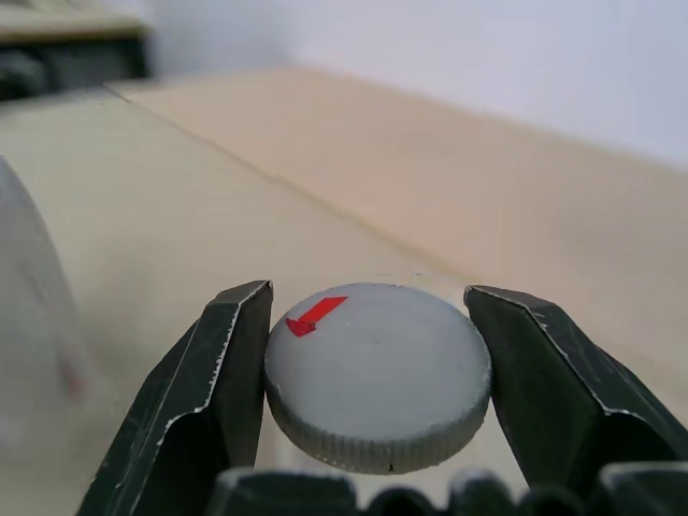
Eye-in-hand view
point [330, 456] z-depth (centimeters):
7
point [376, 338] / the lid at [376, 372] distance (centimeters):
1
the lid at [376, 372] range from camera (centimeters):
8
